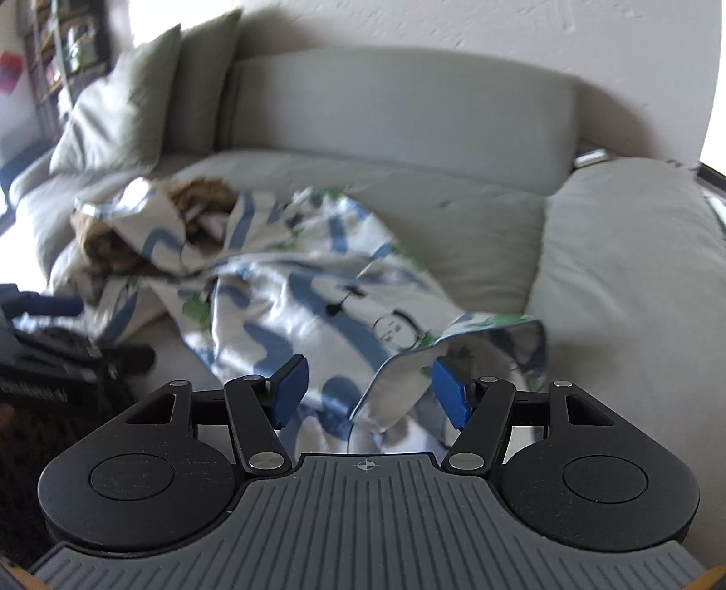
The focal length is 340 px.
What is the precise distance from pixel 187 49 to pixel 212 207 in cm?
69.4

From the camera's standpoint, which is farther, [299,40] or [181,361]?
[299,40]

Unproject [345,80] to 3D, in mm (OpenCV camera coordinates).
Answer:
(-62, -467, 651)

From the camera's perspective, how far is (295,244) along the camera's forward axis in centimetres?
41.5

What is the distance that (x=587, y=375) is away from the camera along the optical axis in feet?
0.73

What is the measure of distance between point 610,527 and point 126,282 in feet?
1.51

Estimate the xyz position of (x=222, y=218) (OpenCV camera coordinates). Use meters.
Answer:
(-0.218, -0.105, 0.451)

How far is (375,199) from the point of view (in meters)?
0.52

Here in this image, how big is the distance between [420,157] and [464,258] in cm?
32.3

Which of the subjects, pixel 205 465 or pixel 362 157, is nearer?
pixel 205 465

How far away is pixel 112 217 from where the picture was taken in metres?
0.34

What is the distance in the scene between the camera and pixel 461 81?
553 mm

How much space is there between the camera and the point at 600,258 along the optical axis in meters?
0.34

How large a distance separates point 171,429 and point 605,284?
380 mm

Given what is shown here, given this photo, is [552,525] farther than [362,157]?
No

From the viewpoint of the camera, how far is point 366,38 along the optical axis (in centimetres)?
66.8

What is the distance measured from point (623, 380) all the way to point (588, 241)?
238mm

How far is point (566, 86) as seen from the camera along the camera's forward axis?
46.8 cm

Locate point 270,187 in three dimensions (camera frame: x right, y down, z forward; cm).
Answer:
(-18.5, -18.5, 57.3)

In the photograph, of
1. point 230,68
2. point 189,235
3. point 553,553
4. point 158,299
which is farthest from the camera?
point 230,68

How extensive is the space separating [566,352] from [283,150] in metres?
0.75

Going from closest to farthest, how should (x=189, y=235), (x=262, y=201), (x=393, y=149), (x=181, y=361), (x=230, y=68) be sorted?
(x=181, y=361) → (x=189, y=235) → (x=262, y=201) → (x=393, y=149) → (x=230, y=68)

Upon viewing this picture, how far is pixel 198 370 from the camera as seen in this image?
0.28 m
